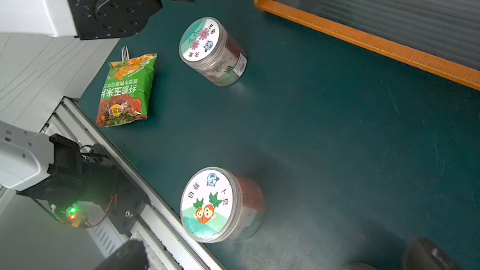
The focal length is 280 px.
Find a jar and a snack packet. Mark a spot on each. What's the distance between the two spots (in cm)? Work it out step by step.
Jar: pixel (211, 51), depth ~ 43.3 cm
Snack packet: pixel (130, 76), depth ~ 56.3 cm
Offset across the image ~ 19.9 cm
Depth offset = 56.3 - 43.3 = 13.0 cm
Straight-line distance = sqrt(offset across the image**2 + depth offset**2) = sqrt(19.9**2 + 13.0**2) = 23.8 cm
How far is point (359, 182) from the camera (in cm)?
36.8
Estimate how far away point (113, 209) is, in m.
0.494
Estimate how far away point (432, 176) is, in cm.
33.9
